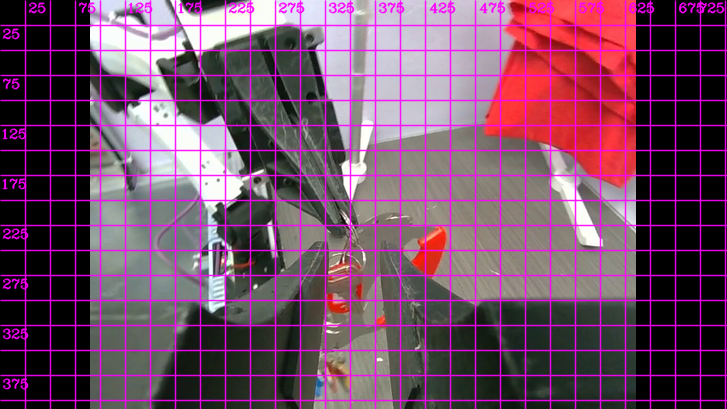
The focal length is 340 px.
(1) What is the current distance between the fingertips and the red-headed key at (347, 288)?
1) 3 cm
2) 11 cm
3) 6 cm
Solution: 3) 6 cm
